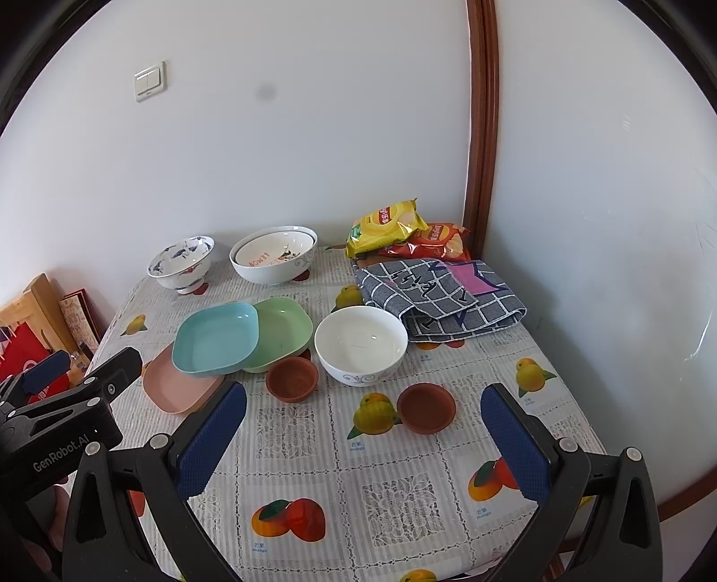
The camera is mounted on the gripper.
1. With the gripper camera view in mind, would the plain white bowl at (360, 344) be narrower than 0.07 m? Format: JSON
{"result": false}
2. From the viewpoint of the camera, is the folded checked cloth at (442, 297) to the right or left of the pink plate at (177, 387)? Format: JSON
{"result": "right"}
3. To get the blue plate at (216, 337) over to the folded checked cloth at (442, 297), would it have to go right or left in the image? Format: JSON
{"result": "right"}
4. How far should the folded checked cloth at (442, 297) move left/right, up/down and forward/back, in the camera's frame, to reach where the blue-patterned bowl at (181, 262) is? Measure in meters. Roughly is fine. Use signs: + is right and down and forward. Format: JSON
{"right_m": -0.61, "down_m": -0.10, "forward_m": 0.12}
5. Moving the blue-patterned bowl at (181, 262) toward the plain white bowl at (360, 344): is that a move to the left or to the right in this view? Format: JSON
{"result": "right"}
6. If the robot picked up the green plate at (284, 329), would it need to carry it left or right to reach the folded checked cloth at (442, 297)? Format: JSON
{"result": "right"}
